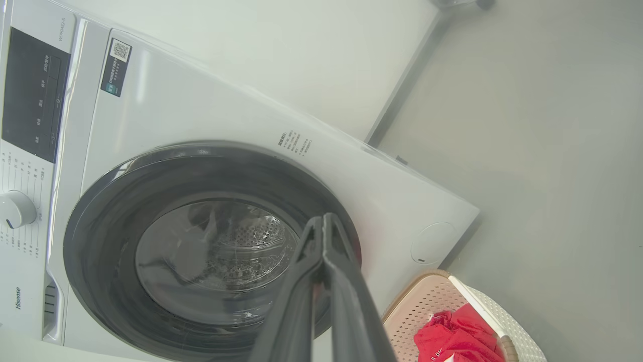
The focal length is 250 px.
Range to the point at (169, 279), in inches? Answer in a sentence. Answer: The range from the camera to the point at (169, 279) is 17.7 in.
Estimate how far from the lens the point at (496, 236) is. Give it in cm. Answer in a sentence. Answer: Seen from the camera, the point at (496, 236) lies at a depth of 51.1 cm.
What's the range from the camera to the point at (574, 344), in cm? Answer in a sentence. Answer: The z-distance from the camera to the point at (574, 344) is 34.8 cm.
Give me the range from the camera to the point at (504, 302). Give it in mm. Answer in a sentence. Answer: The point at (504, 302) is at a depth of 457 mm.
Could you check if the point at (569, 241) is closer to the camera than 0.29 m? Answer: no
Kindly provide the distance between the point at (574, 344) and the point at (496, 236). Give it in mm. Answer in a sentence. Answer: The Euclidean distance from the point at (574, 344) to the point at (496, 236) measures 215 mm.
